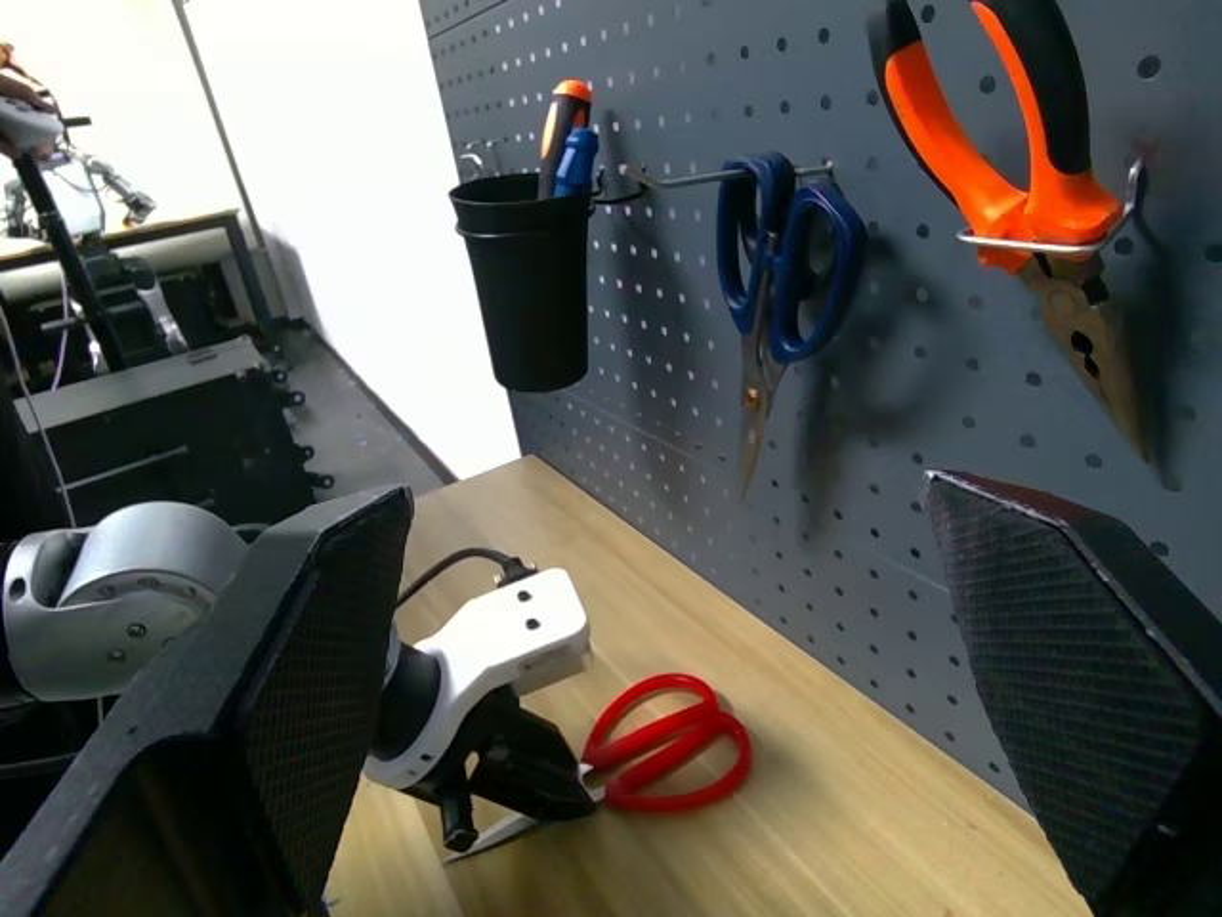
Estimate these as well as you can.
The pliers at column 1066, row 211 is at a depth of 19.6cm.
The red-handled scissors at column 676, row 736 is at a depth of 42.5cm.
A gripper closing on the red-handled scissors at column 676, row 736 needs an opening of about 9.3cm.
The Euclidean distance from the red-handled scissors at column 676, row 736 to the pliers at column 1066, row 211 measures 32.9cm.
